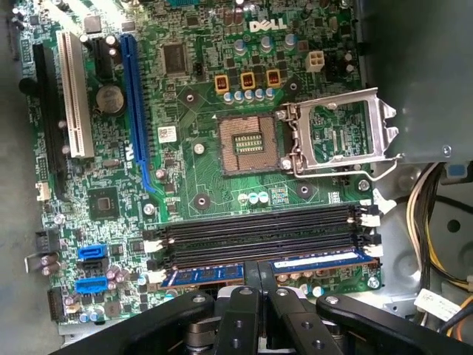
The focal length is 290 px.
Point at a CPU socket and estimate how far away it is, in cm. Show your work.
Location: (247, 144)
Endpoints: (245, 116), (251, 172)
Span in pixels = √((251 − 245)² + (172 − 116)²) = 56 px
Actual span ≈ 4.1 cm
Depth = focal length × actual span ÷ span in pixels = 290 × 4.1 ÷ 56 = 21.2 cm
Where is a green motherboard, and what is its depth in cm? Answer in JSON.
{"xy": [191, 185], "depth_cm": 21.3}
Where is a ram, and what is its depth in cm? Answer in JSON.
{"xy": [318, 263], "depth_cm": 18.5}
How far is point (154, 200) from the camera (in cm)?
21.4
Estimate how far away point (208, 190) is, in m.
0.213
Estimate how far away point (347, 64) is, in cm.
20.9
